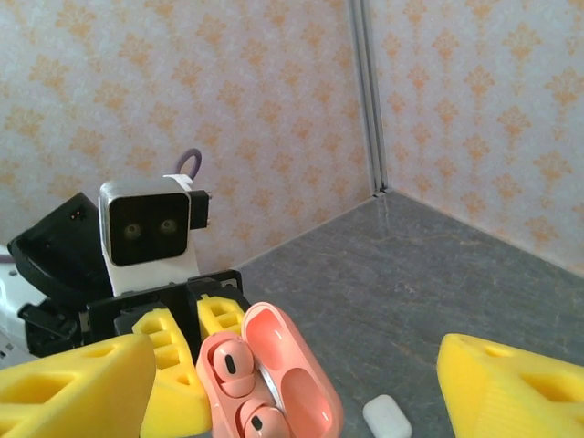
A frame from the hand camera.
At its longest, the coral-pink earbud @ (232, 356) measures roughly 2.1cm.
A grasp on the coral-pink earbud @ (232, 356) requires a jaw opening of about 1.5cm.
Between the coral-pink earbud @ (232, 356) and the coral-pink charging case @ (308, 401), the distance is 3.4cm.
